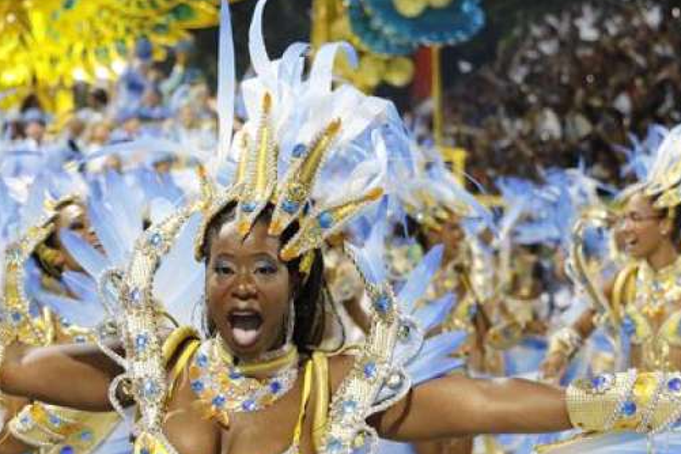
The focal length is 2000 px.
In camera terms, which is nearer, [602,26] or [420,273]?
[420,273]

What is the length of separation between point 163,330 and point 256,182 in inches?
16.0

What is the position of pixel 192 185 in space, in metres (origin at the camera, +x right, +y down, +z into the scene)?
(-0.31, -0.09, 4.17)

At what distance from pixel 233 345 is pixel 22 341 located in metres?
0.48

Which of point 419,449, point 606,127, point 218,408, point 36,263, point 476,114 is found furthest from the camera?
point 476,114

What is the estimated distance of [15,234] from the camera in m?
6.19

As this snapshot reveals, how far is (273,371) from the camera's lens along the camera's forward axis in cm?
375

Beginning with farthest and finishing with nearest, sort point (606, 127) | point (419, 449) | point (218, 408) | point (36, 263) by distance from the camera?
point (606, 127) > point (419, 449) > point (36, 263) > point (218, 408)

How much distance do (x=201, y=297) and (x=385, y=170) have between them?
803 mm

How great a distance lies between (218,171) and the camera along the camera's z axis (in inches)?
153

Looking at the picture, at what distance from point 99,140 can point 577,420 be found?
11.0m

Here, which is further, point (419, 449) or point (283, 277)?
point (419, 449)

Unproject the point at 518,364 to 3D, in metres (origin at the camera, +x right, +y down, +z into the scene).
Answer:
(1.16, 0.90, 13.05)

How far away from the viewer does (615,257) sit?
8897 mm

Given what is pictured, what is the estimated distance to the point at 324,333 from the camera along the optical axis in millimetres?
3888

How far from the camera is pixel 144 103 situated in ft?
59.2

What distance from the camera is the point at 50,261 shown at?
6.28 meters

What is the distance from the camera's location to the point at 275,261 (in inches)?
145

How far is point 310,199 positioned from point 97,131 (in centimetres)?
1124

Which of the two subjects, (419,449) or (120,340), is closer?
(120,340)

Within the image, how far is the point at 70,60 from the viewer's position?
52.7 feet

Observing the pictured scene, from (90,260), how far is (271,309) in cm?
114

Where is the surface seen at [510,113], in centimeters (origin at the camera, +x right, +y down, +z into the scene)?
(175, -117, 2079)
